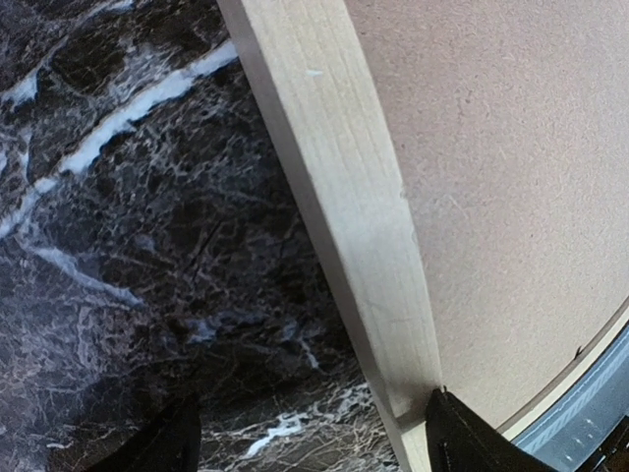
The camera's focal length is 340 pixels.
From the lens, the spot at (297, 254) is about 9 cm away.
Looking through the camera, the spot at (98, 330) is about 8 cm away.
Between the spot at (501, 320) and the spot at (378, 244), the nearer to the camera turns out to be the spot at (378, 244).
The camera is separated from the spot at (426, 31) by 8 cm.
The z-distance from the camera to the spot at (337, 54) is 7 cm.
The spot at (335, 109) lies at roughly 7 cm from the camera.
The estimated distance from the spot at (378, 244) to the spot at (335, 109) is 3 cm.
